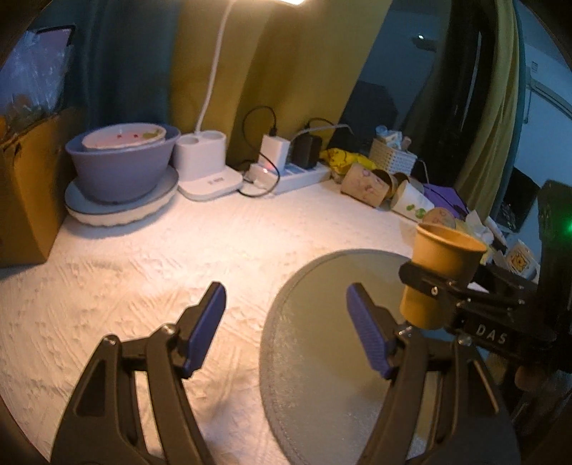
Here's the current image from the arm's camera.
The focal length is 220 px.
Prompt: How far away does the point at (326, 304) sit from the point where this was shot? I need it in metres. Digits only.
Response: 0.194

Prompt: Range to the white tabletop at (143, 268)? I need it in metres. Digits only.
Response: 0.172

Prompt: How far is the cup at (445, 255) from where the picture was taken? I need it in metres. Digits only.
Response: 0.122

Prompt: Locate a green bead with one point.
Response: not in frame

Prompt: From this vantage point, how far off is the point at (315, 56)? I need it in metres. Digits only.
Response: 0.293

